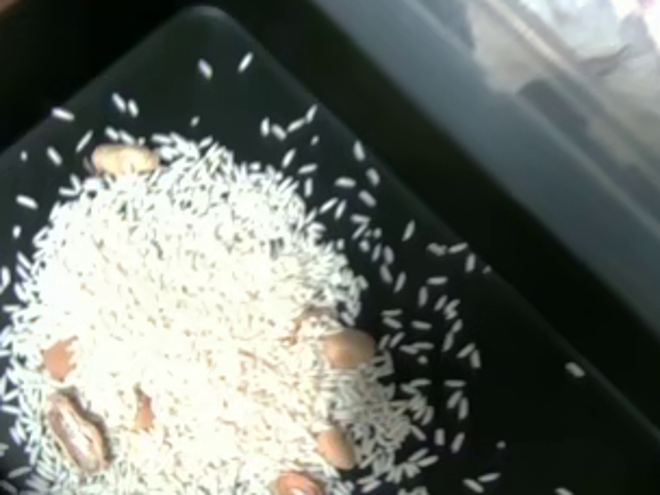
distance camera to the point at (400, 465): 23.2 cm
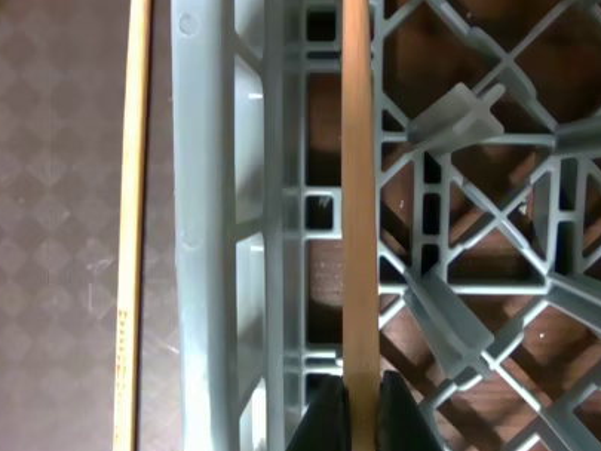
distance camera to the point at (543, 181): 16.8 cm
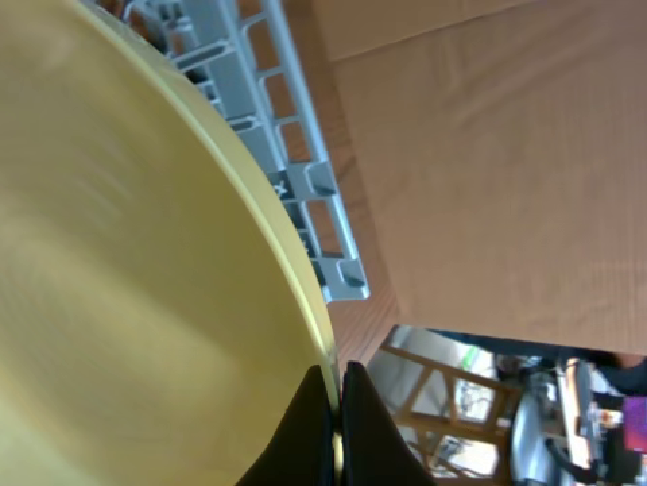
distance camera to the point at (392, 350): 247.4 cm
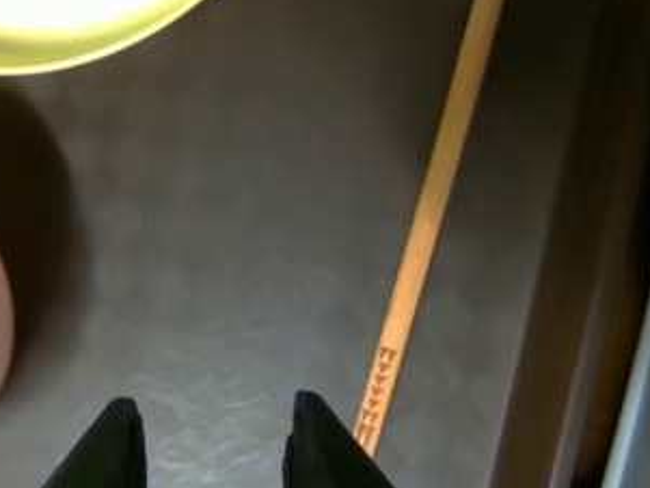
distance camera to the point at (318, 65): 20.0 cm
